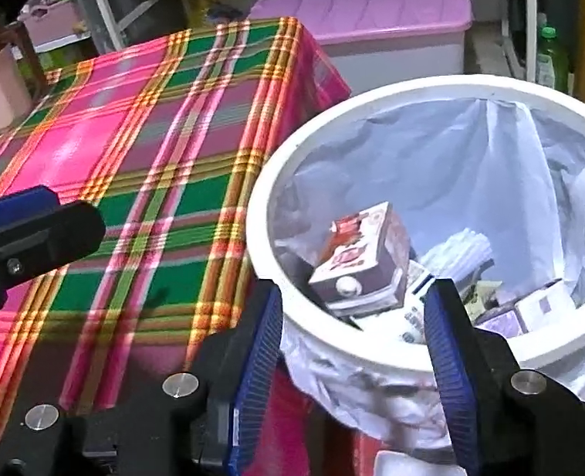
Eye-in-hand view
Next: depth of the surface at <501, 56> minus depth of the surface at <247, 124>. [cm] With the surface at <247, 124> set to zero depth, the surface at <501, 56> sits at 90.6 cm.
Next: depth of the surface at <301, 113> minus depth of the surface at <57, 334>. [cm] With the surface at <57, 334> set to zero depth, the surface at <301, 113> sits at 17.4 cm.
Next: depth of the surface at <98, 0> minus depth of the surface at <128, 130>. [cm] With the surface at <128, 130> set to zero depth, the surface at <98, 0> sits at 58.6 cm.
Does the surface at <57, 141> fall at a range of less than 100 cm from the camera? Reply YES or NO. YES
